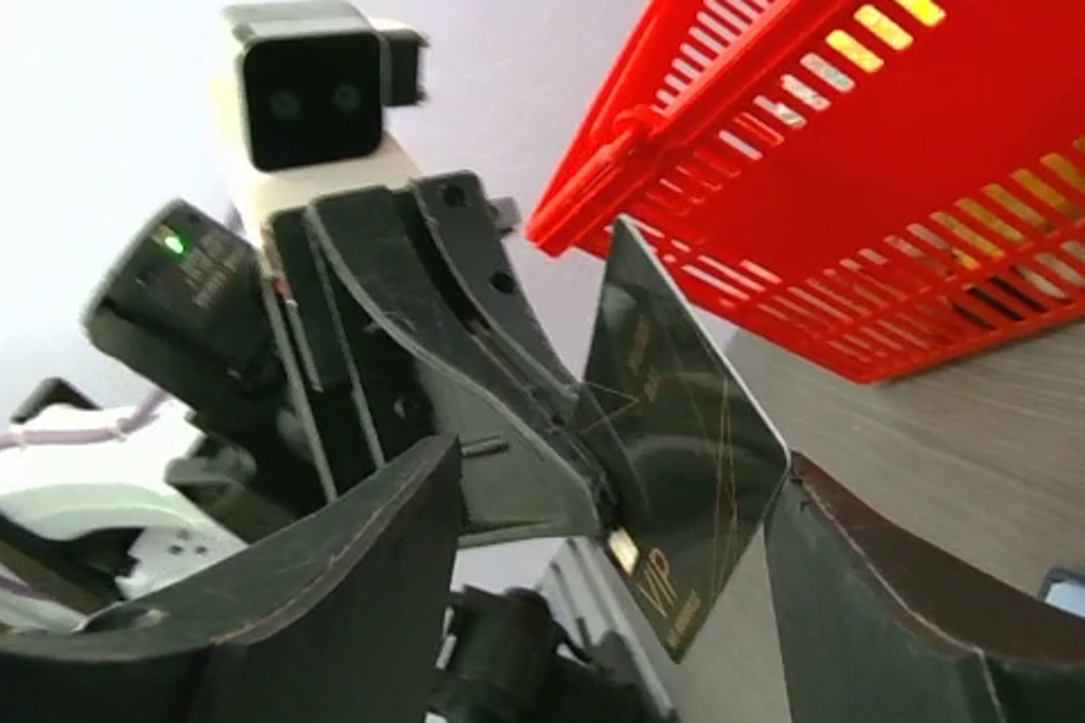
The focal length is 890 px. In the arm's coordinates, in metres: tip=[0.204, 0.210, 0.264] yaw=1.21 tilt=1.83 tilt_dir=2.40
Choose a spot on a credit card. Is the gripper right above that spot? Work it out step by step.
Credit card: pixel (690, 448)
Where the gripper would land: (725, 536)
Gap right in the image ~ 0.005 m (measured parallel to the ground, though from here the point appears left of the landing spot)
Gap up in the image ~ 0.012 m
Image right, in the arm's axes = (cos(yaw), sin(yaw)) = (cos(1.21), sin(1.21)) = (0.353, 0.936)
Image up, in the arm's axes = (-sin(yaw), cos(yaw)) = (-0.936, 0.353)
Move = gap right * image right + gap up * image up = 0.005 * (0.353, 0.936) + 0.012 * (-0.936, 0.353) = (-0.009, 0.009) m
New position = tip + move = (0.204, 0.210) + (-0.009, 0.009) = (0.195, 0.219) m
Distance to move = sqrt((-0.009)**2 + 0.009**2) = 0.013 m
Lined up (within 0.02 m)? 0.013 < 0.02, so yes
